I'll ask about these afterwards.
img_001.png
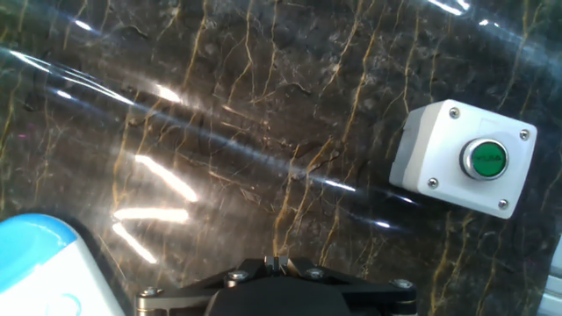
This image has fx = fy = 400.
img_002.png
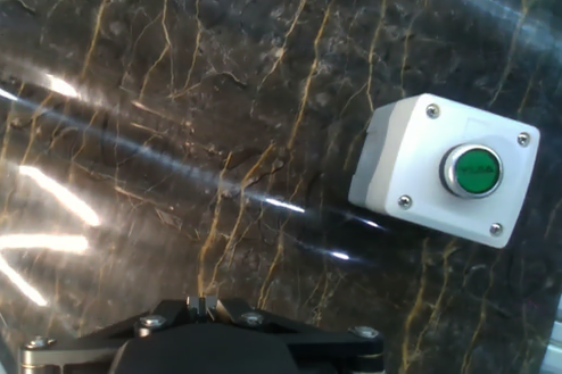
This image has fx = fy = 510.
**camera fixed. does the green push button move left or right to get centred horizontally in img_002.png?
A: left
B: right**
A

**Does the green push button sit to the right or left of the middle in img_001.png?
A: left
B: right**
B

